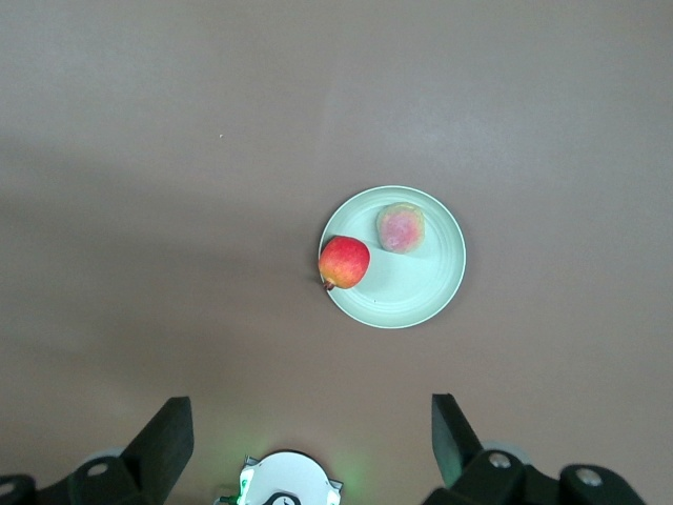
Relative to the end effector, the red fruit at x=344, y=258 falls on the right.
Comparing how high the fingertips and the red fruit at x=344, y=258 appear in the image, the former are lower.
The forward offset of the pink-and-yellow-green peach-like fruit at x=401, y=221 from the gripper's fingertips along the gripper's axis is 42.2 centimeters.
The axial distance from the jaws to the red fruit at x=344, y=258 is 42.2 centimeters.
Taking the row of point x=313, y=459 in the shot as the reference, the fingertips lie above it.
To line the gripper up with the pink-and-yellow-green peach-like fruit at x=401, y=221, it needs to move 10.3 centimeters right.
